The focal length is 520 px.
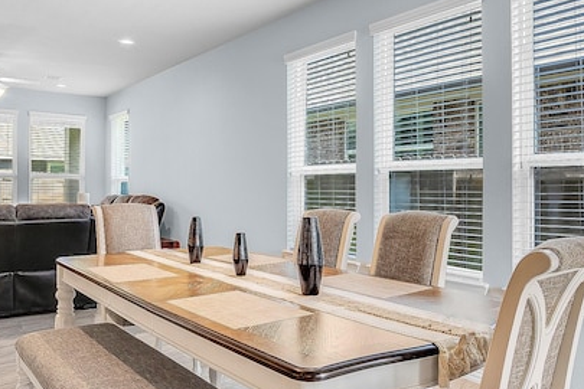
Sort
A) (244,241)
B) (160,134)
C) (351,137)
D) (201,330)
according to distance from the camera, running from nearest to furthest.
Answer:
1. (201,330)
2. (244,241)
3. (351,137)
4. (160,134)

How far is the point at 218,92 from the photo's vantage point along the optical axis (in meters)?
5.61

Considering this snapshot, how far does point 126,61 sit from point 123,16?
1697mm

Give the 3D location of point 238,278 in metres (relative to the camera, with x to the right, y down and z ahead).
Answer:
(-0.20, 0.32, 1.98)

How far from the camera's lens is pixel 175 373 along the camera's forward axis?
1758 mm

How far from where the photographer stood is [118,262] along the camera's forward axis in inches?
93.7

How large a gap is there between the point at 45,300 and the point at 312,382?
4.05 m

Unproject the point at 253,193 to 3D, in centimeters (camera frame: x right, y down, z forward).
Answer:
(-38, -1, 508)

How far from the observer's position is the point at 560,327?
1.28 metres

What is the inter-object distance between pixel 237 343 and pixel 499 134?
92.4 inches

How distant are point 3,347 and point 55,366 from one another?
216 centimetres

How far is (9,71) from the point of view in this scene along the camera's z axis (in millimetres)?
6705

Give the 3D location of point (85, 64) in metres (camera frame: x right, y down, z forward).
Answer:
(-2.56, -1.62, 6.37)

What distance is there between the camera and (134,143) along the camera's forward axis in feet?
25.0

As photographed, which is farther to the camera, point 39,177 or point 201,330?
point 39,177

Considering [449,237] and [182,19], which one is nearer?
[449,237]

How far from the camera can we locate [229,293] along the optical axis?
5.66 ft

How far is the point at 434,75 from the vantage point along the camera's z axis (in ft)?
11.2

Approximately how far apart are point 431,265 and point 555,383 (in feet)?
2.64

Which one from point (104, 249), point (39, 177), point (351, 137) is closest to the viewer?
point (104, 249)

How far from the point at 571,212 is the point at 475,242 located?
1.99 feet

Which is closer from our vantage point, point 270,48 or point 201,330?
point 201,330

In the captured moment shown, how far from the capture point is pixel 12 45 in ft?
18.0
